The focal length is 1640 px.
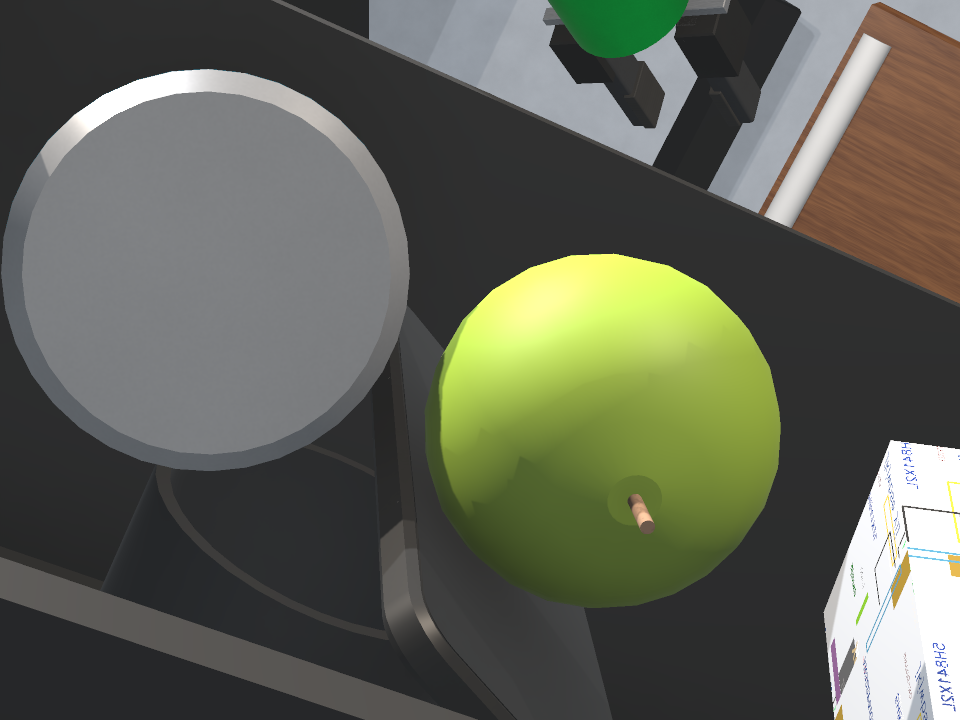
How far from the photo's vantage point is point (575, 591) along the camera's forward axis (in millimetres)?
290

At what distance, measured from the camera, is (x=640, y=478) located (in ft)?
0.907

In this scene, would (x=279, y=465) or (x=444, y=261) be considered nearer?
(x=279, y=465)

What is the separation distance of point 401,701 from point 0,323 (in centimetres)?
31.2

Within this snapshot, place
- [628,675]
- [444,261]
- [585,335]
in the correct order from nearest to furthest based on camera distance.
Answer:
[585,335] < [444,261] < [628,675]

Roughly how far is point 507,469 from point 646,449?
2.4 cm

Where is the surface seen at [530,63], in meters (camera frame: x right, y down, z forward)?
(0.087, -0.511, 2.830)

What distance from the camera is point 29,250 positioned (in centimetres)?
29.1

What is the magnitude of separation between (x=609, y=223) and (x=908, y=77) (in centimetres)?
112.0

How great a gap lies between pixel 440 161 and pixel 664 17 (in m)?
0.457

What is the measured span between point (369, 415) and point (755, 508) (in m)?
0.172

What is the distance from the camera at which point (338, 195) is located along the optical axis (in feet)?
0.982

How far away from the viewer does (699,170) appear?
2579mm

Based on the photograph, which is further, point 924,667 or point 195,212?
point 924,667

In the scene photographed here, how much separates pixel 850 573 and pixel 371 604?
11.8 cm

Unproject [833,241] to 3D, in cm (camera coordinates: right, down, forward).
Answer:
(32.7, -11.0, 151.9)

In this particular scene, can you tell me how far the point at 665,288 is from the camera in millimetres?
289

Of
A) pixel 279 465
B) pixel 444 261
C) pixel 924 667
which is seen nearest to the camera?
pixel 924 667

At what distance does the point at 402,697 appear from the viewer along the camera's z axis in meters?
0.138

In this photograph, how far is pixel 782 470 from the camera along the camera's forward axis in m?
0.464

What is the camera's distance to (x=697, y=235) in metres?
0.435

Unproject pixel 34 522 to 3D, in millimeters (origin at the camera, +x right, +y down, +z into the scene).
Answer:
(-121, 44, 447)
